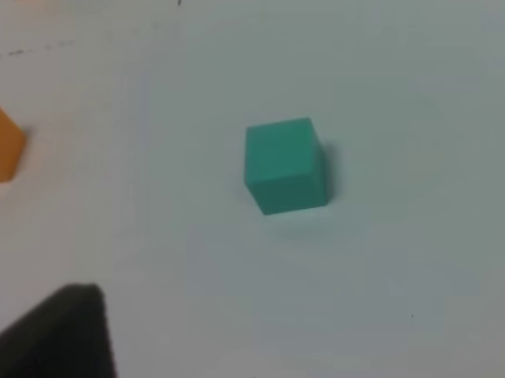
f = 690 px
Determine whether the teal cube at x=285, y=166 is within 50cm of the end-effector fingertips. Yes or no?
yes
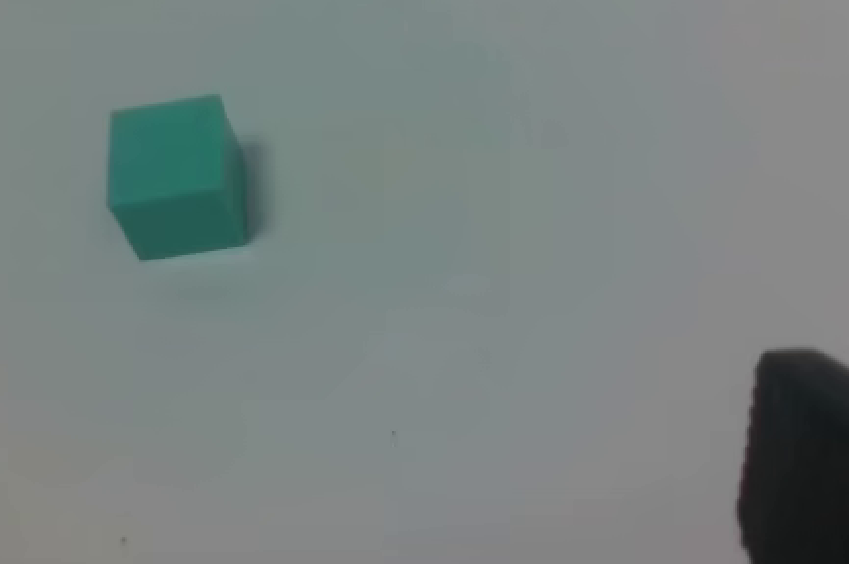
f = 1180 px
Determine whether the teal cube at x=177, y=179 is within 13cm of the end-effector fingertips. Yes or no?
no
